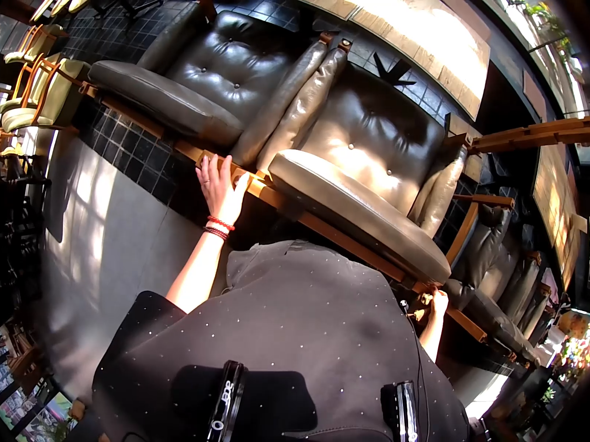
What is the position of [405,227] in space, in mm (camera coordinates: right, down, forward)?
(266, 17, 498)

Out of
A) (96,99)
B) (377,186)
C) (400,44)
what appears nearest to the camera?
(96,99)

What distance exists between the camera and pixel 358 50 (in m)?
1.207

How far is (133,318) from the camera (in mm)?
226

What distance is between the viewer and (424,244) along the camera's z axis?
49.7cm

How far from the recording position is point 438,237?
1434 mm

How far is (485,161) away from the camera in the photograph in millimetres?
1358

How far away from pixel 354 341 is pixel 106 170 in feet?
5.857

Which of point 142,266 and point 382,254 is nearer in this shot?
point 382,254

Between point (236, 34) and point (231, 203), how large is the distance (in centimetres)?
93.2

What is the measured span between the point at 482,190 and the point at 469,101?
1.167 meters

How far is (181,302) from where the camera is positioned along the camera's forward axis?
0.346 metres

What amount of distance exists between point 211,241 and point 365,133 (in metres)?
0.748

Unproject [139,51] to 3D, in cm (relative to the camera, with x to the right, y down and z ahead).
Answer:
(-125.3, -142.4, 114.0)

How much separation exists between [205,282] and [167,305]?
93 millimetres

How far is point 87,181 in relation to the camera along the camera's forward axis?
45.71 inches

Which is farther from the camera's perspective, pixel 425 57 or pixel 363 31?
pixel 363 31

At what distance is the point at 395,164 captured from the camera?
0.884 meters

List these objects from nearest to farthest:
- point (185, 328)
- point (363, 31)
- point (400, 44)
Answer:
point (185, 328) < point (400, 44) < point (363, 31)

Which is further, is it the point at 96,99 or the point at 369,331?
the point at 96,99

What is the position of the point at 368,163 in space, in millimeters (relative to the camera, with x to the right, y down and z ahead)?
(301, -231, 869)

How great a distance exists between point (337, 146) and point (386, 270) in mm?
523

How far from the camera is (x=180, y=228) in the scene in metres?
1.310
